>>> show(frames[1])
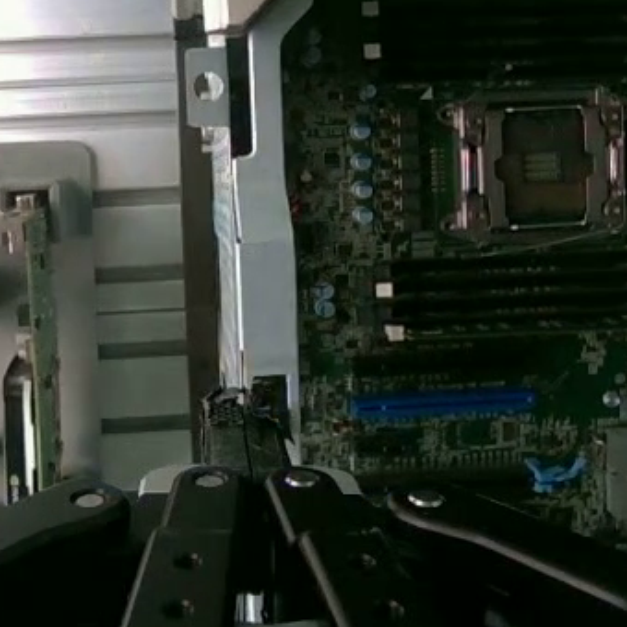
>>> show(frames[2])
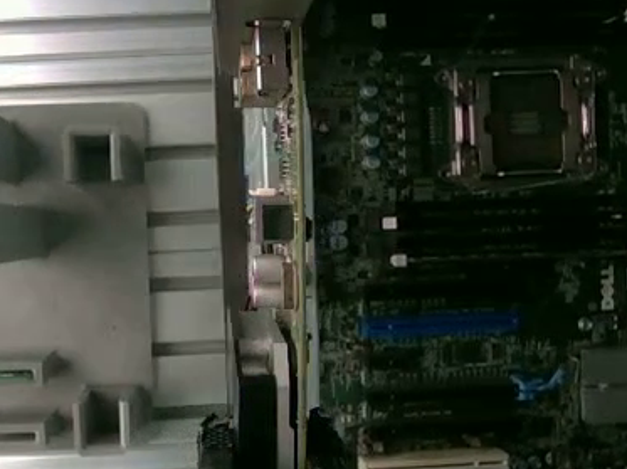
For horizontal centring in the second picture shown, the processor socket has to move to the left.
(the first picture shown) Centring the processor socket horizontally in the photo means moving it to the left.
